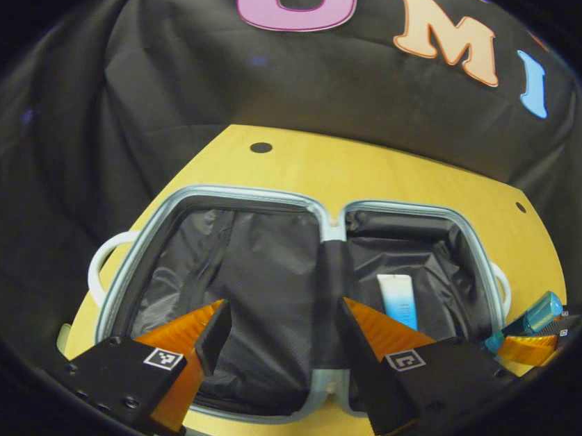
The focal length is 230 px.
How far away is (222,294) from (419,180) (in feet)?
1.689

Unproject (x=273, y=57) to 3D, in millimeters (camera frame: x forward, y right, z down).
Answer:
(390, -38, -423)

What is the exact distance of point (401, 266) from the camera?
29.1 cm

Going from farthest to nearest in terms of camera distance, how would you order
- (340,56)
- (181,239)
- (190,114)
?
1. (190,114)
2. (340,56)
3. (181,239)

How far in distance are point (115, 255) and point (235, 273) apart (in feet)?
0.698

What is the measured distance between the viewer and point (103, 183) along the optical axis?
51.1 centimetres

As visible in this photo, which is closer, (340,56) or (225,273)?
(225,273)

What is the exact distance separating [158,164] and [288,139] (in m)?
0.457

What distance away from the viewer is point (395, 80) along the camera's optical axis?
38.7 cm

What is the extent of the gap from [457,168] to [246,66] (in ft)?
2.322

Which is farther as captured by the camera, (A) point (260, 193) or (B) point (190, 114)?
(B) point (190, 114)

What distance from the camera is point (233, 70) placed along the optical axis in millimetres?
423

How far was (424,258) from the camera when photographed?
11.81 inches

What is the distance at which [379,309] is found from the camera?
24.6 centimetres

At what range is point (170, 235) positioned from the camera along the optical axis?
0.863 feet

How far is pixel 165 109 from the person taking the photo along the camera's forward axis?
509 millimetres

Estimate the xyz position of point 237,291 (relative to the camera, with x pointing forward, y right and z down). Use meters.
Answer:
(0.218, -0.056, 0.088)

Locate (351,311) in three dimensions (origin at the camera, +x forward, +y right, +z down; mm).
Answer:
(122, 37, 65)

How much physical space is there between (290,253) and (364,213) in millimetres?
123

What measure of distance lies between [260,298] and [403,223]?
23.2 cm

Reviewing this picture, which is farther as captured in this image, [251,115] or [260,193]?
[251,115]

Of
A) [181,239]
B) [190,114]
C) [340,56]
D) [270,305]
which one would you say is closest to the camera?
[270,305]

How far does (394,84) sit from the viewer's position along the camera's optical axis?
1.308ft
